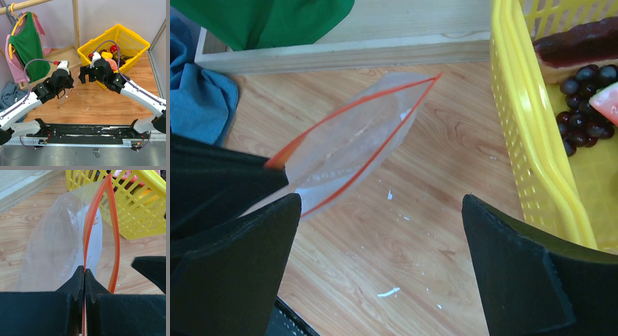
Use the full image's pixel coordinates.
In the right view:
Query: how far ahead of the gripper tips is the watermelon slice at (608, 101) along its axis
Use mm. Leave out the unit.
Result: 161
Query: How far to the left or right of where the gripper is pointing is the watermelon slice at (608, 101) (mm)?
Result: 241 to the right
